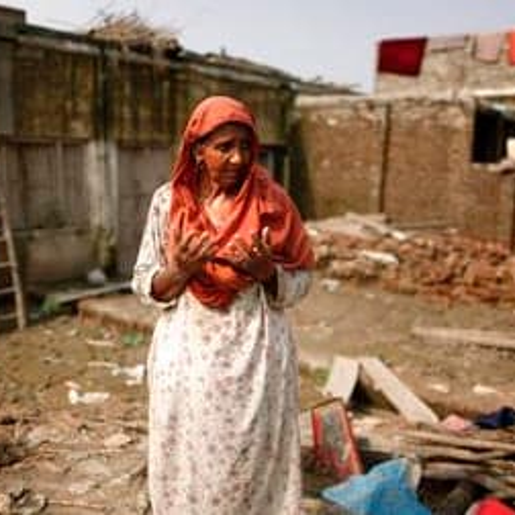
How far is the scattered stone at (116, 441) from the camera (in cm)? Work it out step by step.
Opposite edges: (103, 445), (131, 437)
Real span ≈ 19.6 cm
Apparent span = √((131 − 103)² + (445 − 437)²) = 29 px
Focal length ≈ 610 px
Distance = focal length × real span ÷ apparent span = 610 × 19.6 ÷ 29 = 412.3 cm
